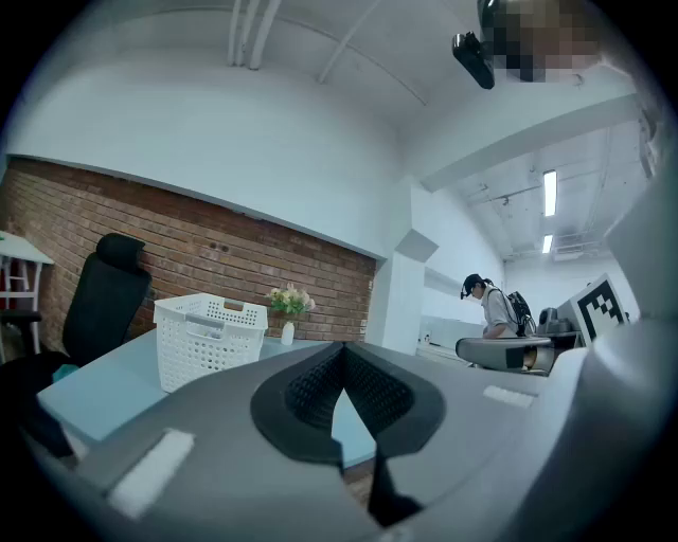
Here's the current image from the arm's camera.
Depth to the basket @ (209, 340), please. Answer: Maybe 244 mm.
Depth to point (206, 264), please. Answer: Maybe 721 mm.
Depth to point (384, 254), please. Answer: Maybe 1175 mm.
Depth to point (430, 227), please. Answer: Maybe 1183 mm.
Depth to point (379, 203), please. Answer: Maybe 1217 mm.
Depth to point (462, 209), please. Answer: Maybe 2194 mm.
